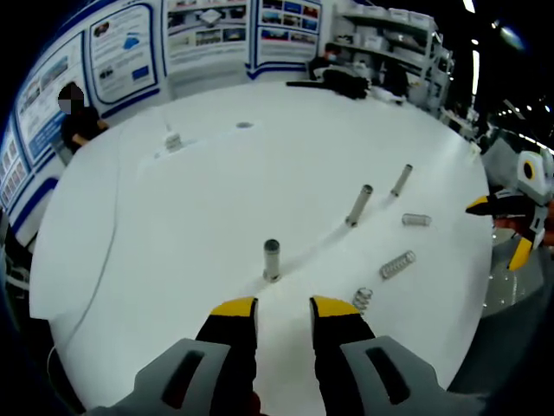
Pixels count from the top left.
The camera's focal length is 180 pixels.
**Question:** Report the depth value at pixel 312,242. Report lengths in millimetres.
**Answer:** 198 millimetres

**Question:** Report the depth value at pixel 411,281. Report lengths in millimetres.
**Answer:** 164 millimetres

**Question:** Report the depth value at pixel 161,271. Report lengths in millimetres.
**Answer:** 162 millimetres

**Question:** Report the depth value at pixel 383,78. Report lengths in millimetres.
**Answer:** 1605 millimetres

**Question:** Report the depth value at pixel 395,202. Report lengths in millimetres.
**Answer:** 248 millimetres

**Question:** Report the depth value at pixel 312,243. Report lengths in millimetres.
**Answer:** 197 millimetres

